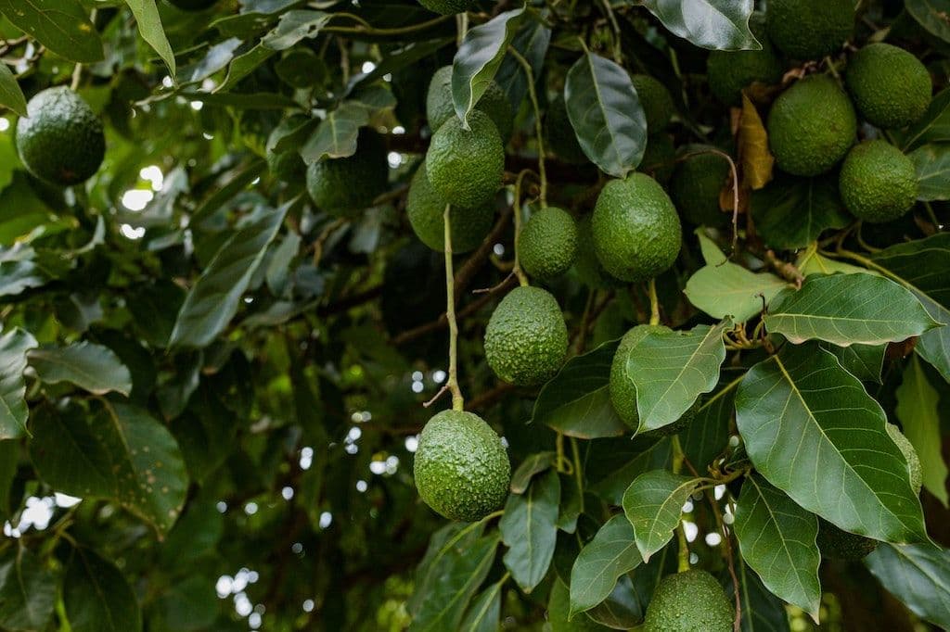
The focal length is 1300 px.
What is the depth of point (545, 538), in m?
1.13
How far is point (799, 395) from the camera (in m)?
1.05
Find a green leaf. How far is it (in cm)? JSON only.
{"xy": [827, 445], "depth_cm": 101.8}
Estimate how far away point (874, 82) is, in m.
1.23
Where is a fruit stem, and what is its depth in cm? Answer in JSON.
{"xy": [452, 323], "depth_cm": 110.6}
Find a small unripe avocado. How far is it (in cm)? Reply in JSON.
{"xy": [635, 229], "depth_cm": 109.9}
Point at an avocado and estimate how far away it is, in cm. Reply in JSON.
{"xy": [461, 466], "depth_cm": 103.0}
